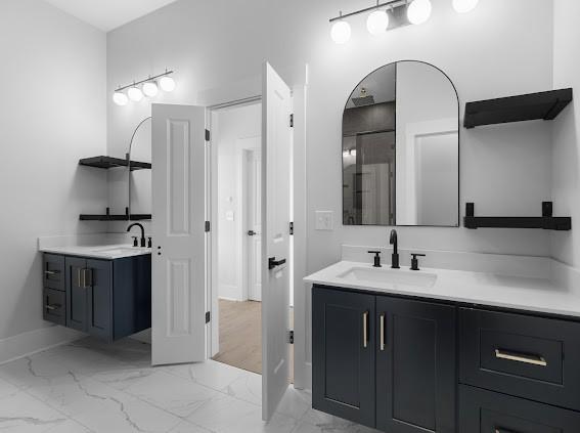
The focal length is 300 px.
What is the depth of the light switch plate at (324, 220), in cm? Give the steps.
Opposite edges: (324, 210), (324, 230)
Real span: about 13.8 cm
Span in pixels = 230 - 210 = 20 px
Depth = focal length * real span / span in pixels = 300 * 13.8 / 20 = 207.0 cm
